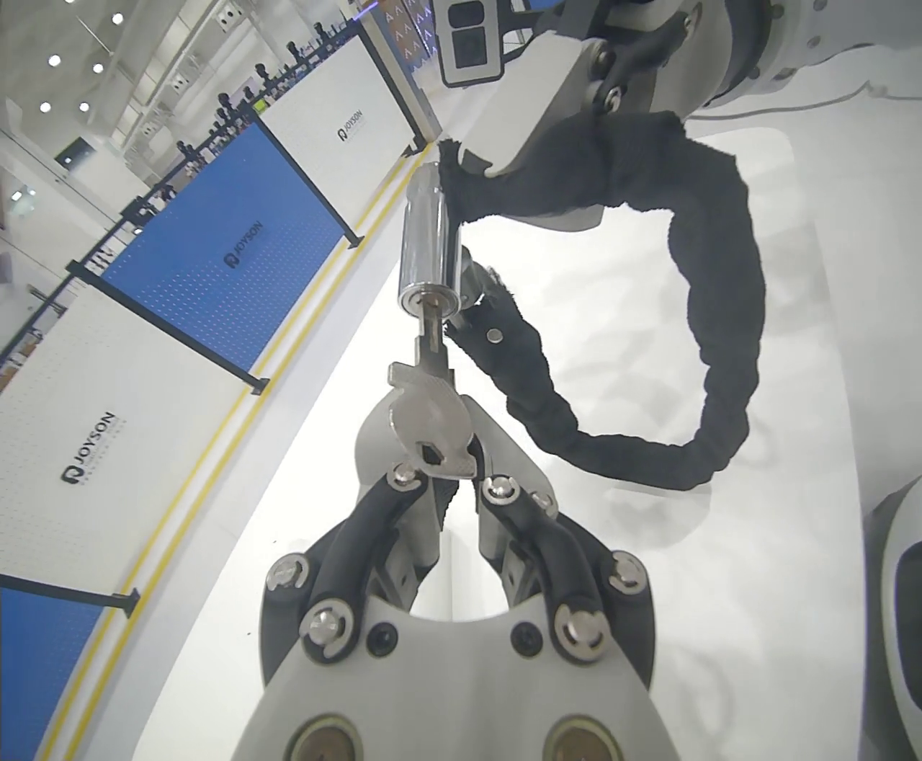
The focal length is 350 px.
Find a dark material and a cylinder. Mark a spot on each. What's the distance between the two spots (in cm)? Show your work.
Dark material: pixel (638, 159), depth ≈ 9.1 cm
Cylinder: pixel (430, 254), depth ≈ 9.9 cm
Offset across the image ≈ 6.2 cm
Depth offset = 9.9 - 9.1 = 0.8 cm
Distance = √(offset across the image² + depth offset²) = √(6.2² + 0.8²) = 6.3 cm
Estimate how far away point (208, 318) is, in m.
2.157
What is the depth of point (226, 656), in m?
0.364
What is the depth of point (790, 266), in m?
0.289
